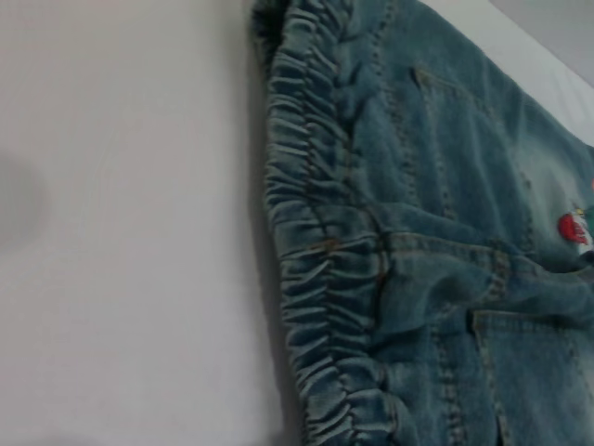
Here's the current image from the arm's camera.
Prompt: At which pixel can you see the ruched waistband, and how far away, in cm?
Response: (320, 261), 23.0 centimeters

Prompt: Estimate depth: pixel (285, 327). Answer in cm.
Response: 22.7 centimeters

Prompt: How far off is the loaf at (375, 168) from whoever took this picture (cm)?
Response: no loaf in this image

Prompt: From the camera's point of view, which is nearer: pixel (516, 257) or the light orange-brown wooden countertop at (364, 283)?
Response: not in view

